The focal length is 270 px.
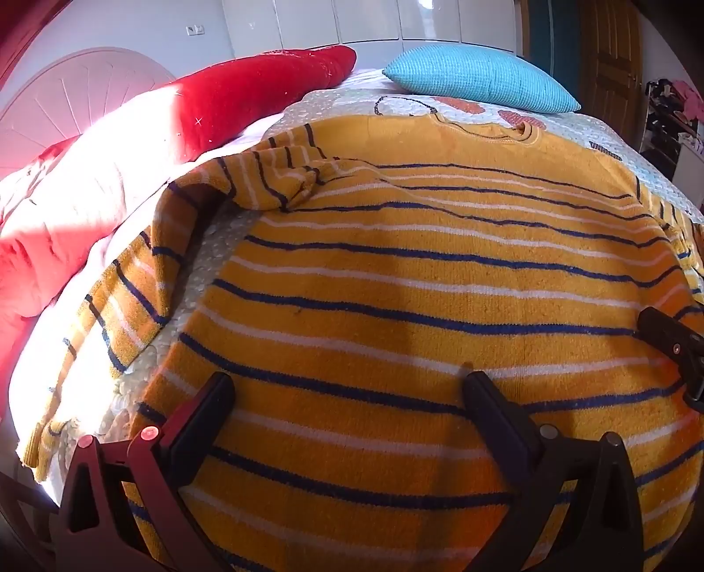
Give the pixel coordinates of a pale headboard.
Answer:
[75, 92]

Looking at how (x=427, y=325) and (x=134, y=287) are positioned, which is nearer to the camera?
(x=427, y=325)

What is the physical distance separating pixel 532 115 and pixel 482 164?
0.33 m

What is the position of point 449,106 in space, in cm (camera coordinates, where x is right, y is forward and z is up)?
(17.3, 36.1, 32.5)

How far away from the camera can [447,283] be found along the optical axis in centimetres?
12.7

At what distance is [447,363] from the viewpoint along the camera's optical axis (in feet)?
0.34

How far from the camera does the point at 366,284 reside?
134mm

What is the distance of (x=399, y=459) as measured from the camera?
0.08m

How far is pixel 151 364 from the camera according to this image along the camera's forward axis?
0.12 m

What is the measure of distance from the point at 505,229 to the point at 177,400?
20.3 centimetres

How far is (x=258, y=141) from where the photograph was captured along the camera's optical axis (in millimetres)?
348

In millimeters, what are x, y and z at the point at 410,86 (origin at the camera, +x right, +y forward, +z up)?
(122, 411, 413)

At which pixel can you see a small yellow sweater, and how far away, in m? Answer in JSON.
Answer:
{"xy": [418, 286], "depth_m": 0.129}

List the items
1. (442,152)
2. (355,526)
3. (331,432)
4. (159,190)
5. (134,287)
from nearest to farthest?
(355,526) < (331,432) < (134,287) < (442,152) < (159,190)

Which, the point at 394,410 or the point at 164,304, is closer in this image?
the point at 394,410

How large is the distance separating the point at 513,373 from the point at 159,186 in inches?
18.57

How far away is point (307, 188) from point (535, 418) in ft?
0.66

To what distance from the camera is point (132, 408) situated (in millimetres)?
102

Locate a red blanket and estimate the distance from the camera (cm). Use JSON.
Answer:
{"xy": [246, 92], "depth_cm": 38.1}

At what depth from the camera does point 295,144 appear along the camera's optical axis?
9.88 inches
